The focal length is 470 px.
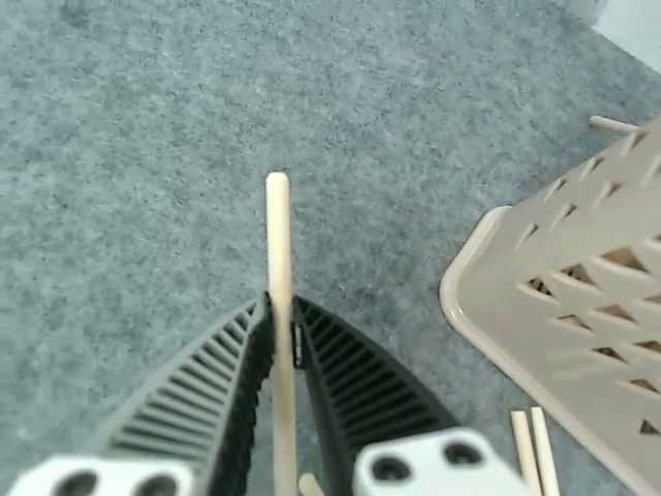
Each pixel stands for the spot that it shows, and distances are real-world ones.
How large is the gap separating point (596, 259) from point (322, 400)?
0.09 meters

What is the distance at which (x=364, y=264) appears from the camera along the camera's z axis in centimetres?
19.4

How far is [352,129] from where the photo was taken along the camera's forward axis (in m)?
0.22

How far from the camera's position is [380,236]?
201 millimetres

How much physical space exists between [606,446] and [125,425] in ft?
0.65

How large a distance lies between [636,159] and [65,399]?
18.3cm

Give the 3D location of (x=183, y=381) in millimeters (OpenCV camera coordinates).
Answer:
(-30, 26, 94)

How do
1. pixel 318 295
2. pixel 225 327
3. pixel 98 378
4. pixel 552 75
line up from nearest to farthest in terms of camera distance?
pixel 225 327, pixel 98 378, pixel 318 295, pixel 552 75

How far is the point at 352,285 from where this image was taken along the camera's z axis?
189mm

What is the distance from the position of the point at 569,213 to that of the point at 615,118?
0.18 m

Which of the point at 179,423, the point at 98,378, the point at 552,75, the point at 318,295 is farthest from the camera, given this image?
the point at 552,75

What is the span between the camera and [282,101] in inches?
8.21

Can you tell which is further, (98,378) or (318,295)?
(318,295)

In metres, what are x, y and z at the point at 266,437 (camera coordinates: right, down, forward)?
(-0.022, 0.064, 0.159)

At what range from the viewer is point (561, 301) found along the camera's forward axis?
0.15 metres

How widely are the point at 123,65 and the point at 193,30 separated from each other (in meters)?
0.04

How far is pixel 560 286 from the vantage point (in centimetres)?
14.5

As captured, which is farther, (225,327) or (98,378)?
(98,378)

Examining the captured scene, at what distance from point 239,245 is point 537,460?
149mm

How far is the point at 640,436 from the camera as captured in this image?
0.589 feet

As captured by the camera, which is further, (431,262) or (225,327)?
(431,262)

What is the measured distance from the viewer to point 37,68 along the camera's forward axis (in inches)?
6.98

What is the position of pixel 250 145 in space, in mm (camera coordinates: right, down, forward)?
(-34, -44, 195)
